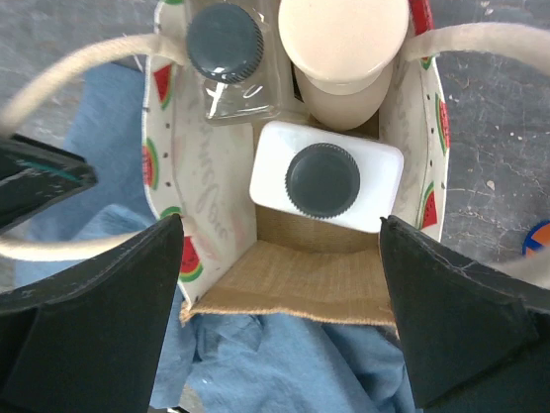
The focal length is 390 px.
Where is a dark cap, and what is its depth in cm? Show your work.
Location: (321, 178)
Edge pixels: (311, 216), (335, 145)
Span in the image = sqrt((335 - 311)**2 + (216 - 145)**2) = 75 px
Real span ~ 3.4 cm
Distance from the camera = focal length * real span / span in the image = 390 * 3.4 / 75 = 17.7 cm
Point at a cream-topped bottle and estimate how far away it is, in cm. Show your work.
Location: (344, 21)
Edge pixels: (283, 45), (406, 33)
Span in the image = sqrt((406 - 283)**2 + (45 - 33)**2) = 124 px
Real span ~ 4.6 cm
Distance from the camera = focal length * real span / span in the image = 390 * 4.6 / 124 = 14.5 cm
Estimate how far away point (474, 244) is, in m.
0.348
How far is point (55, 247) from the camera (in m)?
0.200
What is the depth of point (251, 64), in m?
0.180
